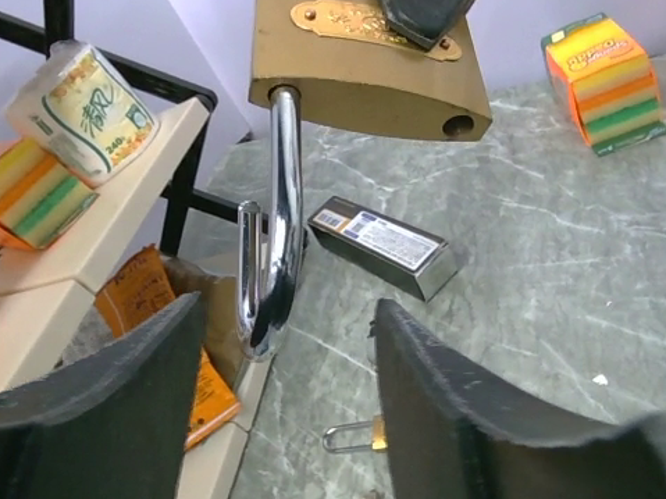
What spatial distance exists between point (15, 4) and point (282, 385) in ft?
1.910

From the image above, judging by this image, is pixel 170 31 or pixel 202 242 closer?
pixel 202 242

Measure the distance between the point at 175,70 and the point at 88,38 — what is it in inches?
5.91

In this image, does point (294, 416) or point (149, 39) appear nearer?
point (294, 416)

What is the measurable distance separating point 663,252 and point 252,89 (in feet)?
1.413

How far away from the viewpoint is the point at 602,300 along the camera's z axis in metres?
0.446

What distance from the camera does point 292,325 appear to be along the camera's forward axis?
588 millimetres

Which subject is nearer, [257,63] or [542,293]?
[257,63]

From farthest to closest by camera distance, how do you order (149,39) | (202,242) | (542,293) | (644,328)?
(149,39), (202,242), (542,293), (644,328)

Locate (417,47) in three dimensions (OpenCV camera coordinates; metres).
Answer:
(0.023, -0.056, 0.150)

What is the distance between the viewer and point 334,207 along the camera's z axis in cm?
63.5

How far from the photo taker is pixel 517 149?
0.625 m

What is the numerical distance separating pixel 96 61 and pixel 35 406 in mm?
454

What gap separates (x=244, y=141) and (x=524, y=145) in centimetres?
55.2

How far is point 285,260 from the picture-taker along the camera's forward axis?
0.395 ft

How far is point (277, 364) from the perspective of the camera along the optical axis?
21.90 inches

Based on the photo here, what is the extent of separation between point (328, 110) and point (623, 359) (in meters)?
0.357

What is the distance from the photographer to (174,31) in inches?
33.76

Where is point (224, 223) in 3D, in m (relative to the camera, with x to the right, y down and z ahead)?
(-0.157, -0.038, 0.780)

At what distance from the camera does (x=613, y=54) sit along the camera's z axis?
55.1cm

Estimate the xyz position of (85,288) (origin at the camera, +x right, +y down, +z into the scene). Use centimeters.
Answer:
(-17.4, 2.7, 37.4)

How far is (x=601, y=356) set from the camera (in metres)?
0.414

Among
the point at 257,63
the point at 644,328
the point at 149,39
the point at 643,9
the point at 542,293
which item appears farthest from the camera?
the point at 149,39
